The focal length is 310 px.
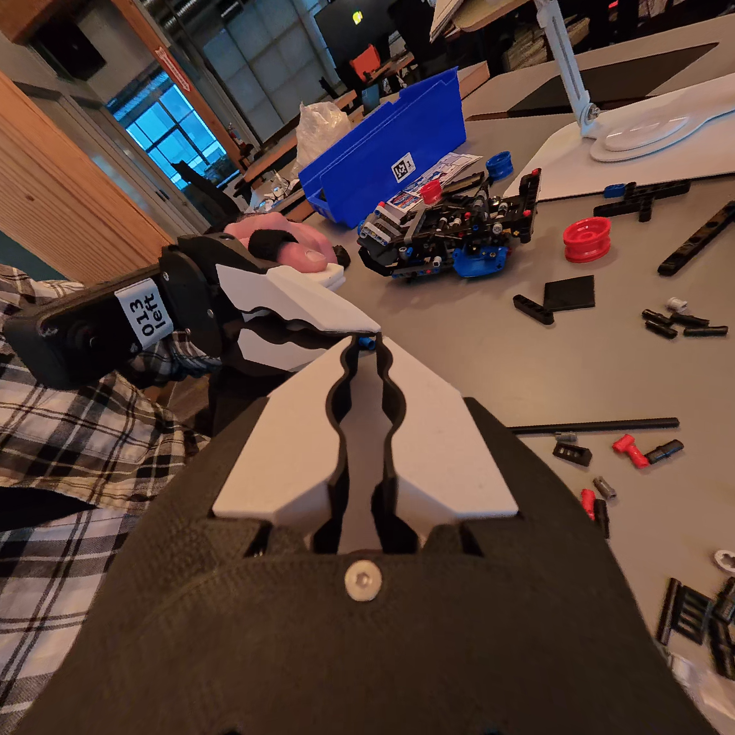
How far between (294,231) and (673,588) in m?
0.264

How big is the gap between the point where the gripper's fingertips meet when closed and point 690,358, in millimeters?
177

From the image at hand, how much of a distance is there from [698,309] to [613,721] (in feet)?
0.765

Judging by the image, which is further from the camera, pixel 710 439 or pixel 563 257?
pixel 563 257

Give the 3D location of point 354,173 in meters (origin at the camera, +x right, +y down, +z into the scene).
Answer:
(-0.022, -0.328, 0.520)

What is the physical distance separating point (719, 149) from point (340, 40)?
651.3 centimetres

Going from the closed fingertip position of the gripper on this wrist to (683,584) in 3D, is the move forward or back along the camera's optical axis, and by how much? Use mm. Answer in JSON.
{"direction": "back", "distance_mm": 31}

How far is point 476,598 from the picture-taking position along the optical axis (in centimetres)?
4.7

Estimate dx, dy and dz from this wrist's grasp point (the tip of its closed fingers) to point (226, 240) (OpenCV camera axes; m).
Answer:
(-0.078, -0.055, 0.018)

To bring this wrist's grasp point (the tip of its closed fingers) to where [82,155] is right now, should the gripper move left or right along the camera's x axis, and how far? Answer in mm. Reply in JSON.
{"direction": "left", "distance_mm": 596}

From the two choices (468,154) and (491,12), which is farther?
(468,154)

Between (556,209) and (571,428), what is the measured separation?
0.809 feet

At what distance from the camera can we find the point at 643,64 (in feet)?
1.318

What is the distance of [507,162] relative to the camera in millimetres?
394

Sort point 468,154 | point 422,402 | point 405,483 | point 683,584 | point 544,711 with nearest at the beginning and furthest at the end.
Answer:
1. point 544,711
2. point 405,483
3. point 422,402
4. point 683,584
5. point 468,154

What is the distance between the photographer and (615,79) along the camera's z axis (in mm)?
418

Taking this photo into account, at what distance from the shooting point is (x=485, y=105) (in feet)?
2.070

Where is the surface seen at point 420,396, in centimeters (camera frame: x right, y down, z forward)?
(1.6, 0.9, 9.5)

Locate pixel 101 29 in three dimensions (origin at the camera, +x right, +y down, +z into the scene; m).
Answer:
(-3.397, -4.311, 3.935)

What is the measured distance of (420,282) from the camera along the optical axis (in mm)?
351

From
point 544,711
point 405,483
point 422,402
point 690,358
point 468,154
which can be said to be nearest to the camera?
point 544,711

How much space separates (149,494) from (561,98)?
2.364 feet

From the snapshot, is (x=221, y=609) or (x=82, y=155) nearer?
(x=221, y=609)

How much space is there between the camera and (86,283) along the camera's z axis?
2.216 ft

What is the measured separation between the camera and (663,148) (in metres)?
0.278

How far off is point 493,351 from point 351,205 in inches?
17.08

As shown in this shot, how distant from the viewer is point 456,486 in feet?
0.225
